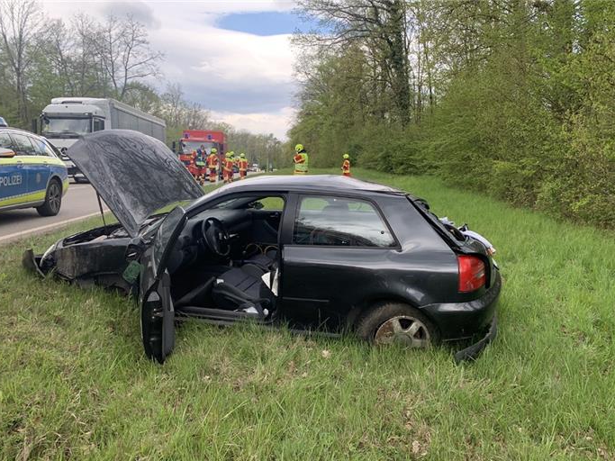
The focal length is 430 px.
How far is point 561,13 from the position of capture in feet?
29.6

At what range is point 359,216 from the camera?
3.13 meters

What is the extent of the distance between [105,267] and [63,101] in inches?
718

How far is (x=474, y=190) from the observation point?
44.6 ft

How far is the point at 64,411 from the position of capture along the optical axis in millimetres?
2330

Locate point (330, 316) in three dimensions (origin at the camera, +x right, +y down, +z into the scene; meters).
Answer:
(0.17, 0.62, 3.08)

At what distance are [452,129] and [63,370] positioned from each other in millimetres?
13337

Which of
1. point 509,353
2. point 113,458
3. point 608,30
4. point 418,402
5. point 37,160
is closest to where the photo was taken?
point 113,458

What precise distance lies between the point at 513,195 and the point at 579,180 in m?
3.00

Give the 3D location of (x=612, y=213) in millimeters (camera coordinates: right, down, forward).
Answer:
(5127, -280, 7038)

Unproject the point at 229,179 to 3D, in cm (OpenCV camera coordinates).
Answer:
(-338, -221, 1865)

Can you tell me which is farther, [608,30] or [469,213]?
[469,213]

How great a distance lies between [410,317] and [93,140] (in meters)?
2.99

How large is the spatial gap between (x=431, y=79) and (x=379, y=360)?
16.8m

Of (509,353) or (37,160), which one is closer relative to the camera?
(509,353)

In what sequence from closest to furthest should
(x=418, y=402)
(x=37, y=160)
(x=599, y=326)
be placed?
(x=418, y=402)
(x=599, y=326)
(x=37, y=160)

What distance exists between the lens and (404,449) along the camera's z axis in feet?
7.05

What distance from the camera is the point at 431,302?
9.36ft

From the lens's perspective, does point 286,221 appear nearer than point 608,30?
Yes

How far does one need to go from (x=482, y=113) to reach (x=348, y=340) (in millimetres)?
10793

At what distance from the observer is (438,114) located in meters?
15.1

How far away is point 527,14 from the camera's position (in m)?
11.3

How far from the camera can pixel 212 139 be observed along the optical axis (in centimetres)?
2817
